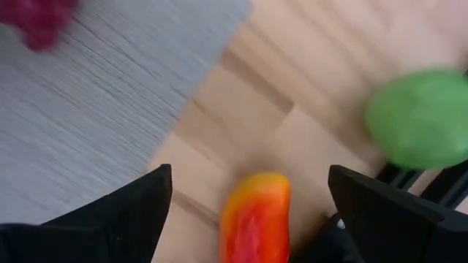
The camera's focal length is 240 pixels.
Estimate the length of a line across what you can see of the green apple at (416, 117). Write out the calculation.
Real size ~ 8.1 cm
Edge pixels: (416, 72), (416, 169)
Apparent size = 169 - 72 = 97 px
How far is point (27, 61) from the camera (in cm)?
20.0
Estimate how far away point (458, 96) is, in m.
0.171
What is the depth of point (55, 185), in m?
0.218
